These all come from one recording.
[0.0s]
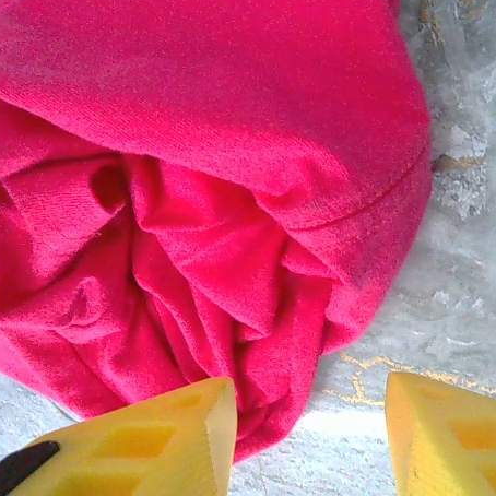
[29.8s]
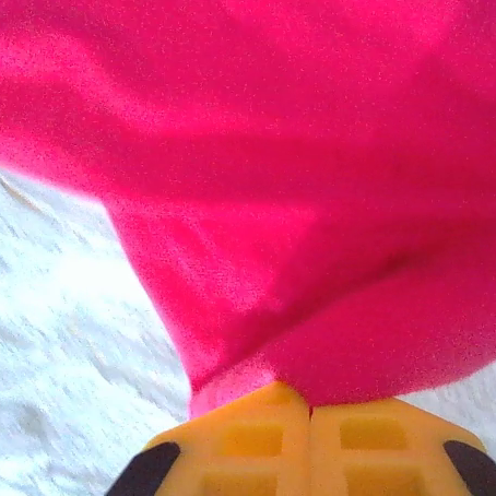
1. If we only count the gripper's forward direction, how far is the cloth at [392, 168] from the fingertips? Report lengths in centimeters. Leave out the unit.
7.6
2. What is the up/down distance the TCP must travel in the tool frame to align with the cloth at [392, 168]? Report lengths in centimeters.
2.9 up
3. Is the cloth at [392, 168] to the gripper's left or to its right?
right
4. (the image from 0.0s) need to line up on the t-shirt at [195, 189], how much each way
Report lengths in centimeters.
3.5 left and 2.8 up
